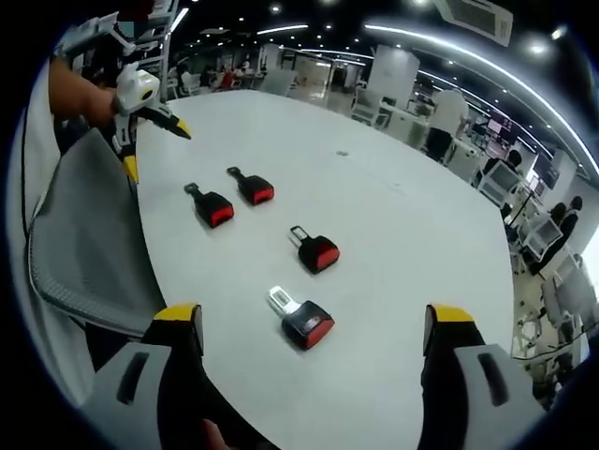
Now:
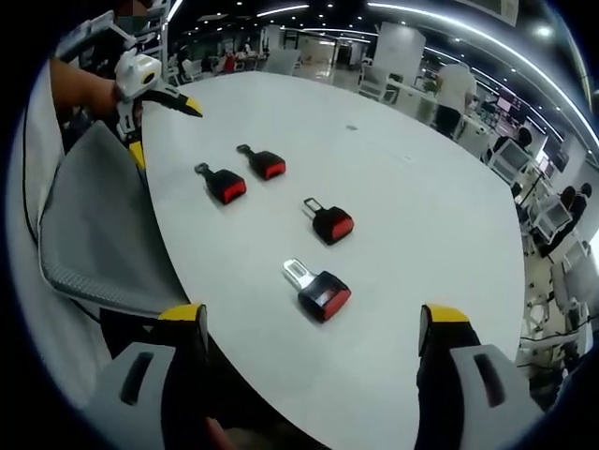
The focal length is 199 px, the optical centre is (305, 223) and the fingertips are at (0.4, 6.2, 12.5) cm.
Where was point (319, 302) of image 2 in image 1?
[302, 331]
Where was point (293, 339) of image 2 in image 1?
[276, 365]
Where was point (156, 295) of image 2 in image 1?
[141, 314]
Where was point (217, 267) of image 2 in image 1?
[203, 290]
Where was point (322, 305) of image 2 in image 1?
[305, 333]
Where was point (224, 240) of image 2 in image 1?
[210, 263]
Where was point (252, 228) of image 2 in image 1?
[238, 253]
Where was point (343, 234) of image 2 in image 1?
[328, 264]
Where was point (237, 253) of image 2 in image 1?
[223, 278]
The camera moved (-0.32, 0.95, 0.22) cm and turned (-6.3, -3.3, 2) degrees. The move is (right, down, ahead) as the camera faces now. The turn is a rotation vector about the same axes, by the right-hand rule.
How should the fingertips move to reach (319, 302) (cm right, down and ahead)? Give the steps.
In image 1: (302, 331)
Lens distortion: too large to triangulate
Depth ≈ 20.8 cm
Right of the camera ≈ 1.5 cm
Down from the camera ≈ 8.8 cm
From the fingertips = (right, down, depth) - fingertips = (1.5, 8.8, 20.8) - (0.4, 6.2, 12.5) = (1.1, 2.6, 8.3) cm
Would the fingertips close on that exact spot? no
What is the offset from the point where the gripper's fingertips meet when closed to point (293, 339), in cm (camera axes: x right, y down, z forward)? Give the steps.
In image 1: (276, 365)
Lens distortion: too large to triangulate
Depth ≈ 19.8 cm
Right of the camera ≈ -1.4 cm
Down from the camera ≈ 13.3 cm
From the fingertips = (right, down, depth) - fingertips = (-1.4, 13.3, 19.8) - (0.4, 6.2, 12.5) = (-1.8, 7.1, 7.3) cm
Would the fingertips close on that exact spot? no
